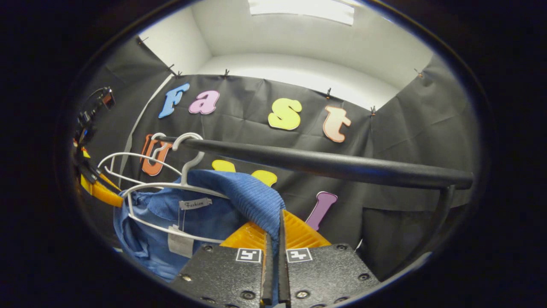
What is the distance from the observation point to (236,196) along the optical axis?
0.422 ft

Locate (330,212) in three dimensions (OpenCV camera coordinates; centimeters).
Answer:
(30.0, 33.8, 64.0)

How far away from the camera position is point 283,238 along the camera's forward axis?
8.5cm

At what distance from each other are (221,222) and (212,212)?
18 mm

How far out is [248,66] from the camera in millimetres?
1605

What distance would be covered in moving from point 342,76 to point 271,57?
1.18 meters

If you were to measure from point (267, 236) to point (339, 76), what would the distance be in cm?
219.2

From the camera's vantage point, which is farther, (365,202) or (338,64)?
(338,64)

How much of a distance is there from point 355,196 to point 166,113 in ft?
4.69

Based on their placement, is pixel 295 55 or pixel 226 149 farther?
pixel 295 55

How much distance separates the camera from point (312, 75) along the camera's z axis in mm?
1497

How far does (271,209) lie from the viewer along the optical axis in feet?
0.41

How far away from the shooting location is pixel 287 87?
0.87m

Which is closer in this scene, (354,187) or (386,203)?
(386,203)

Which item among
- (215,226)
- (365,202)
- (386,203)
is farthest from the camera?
(365,202)

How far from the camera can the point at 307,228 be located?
9.7cm

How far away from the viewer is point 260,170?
2.257ft

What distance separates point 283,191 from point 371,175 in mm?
623

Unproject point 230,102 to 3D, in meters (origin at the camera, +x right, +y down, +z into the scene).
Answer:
(-0.288, -0.400, 0.804)

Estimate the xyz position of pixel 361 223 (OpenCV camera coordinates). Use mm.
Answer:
(491, 428, 570)

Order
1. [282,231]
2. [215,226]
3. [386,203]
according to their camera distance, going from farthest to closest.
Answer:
[386,203] > [215,226] > [282,231]

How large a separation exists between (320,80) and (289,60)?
0.70 m

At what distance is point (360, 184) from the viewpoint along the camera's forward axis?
26.22 inches
